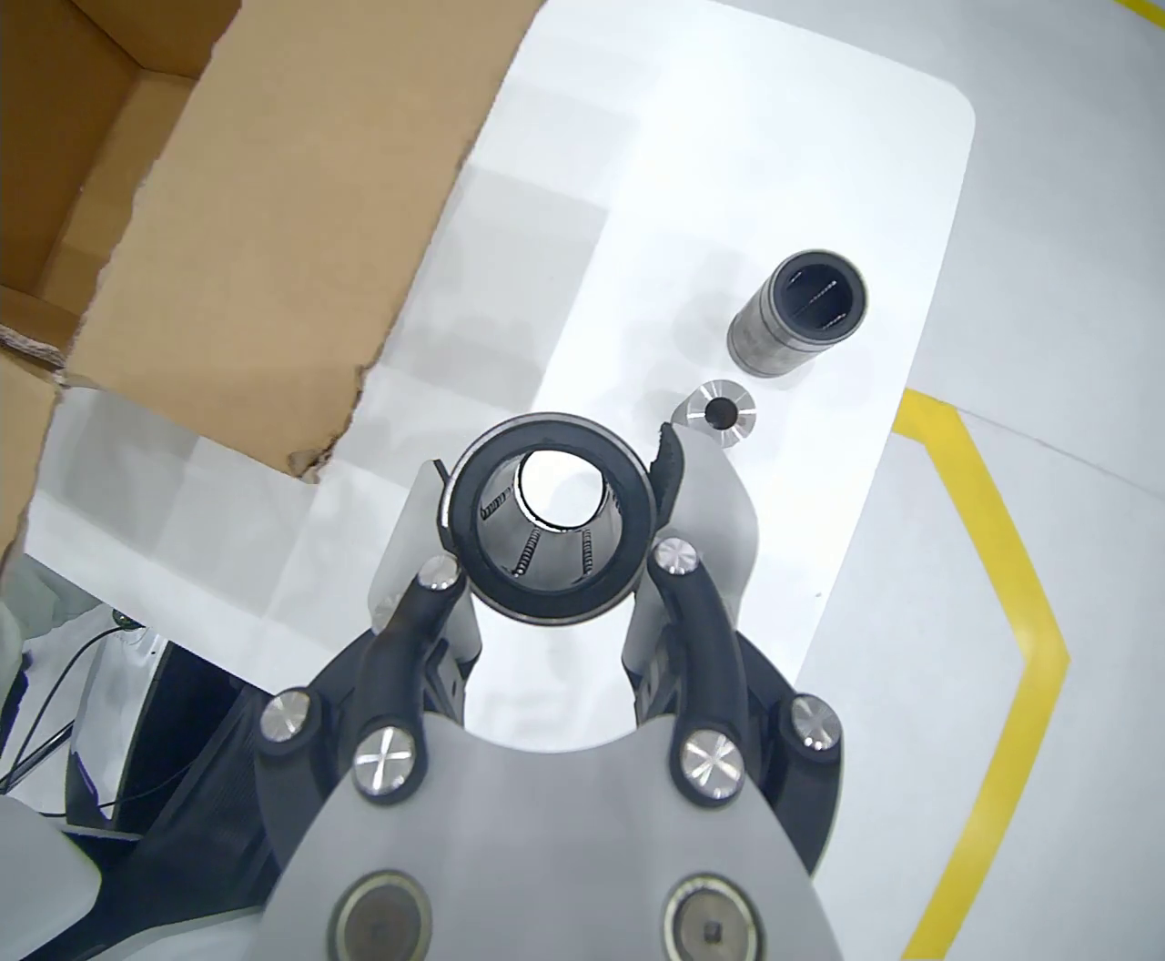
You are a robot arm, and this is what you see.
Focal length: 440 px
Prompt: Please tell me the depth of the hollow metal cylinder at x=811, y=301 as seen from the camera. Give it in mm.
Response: 236mm

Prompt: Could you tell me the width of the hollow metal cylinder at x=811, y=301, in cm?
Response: 4.6cm

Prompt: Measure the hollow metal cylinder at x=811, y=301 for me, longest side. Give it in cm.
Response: 8.1cm

